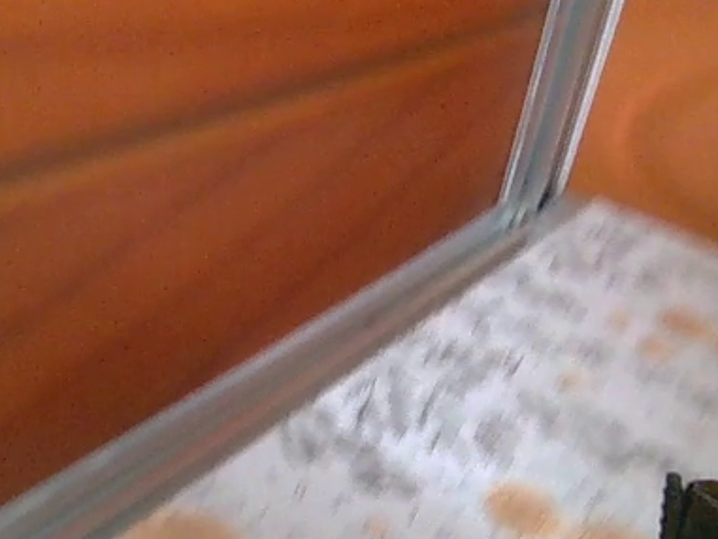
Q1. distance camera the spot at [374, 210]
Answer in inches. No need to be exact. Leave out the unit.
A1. 18

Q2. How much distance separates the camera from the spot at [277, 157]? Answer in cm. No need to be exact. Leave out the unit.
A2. 37

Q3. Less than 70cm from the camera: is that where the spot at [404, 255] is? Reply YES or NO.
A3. YES

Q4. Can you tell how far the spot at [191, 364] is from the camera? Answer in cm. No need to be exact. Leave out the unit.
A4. 38

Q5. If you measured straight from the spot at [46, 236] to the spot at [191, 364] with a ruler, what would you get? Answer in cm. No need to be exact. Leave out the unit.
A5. 13

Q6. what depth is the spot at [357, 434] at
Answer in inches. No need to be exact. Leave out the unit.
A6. 14

